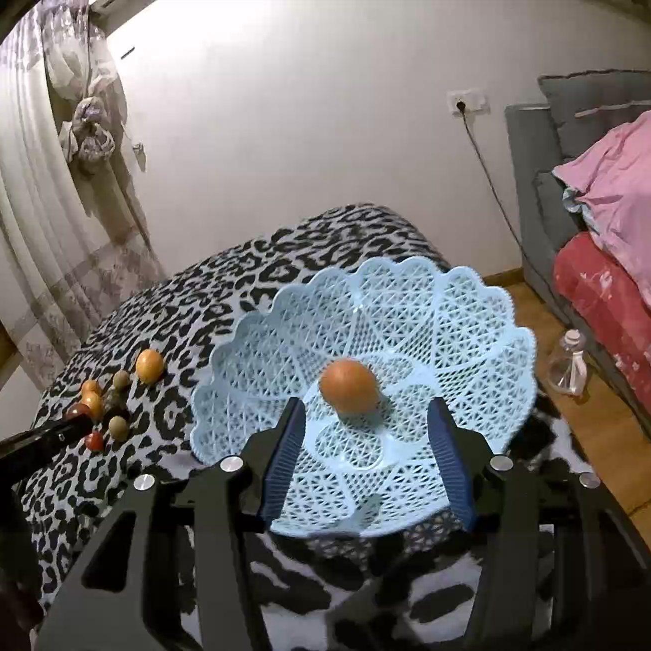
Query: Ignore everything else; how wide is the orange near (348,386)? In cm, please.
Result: 3.6 centimetres.
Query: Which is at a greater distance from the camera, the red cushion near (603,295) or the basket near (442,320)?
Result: The red cushion.
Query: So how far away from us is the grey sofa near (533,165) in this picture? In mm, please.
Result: 999 millimetres.
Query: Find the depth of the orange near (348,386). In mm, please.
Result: 189 millimetres.
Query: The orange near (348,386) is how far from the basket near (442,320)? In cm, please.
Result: 9.2 centimetres.
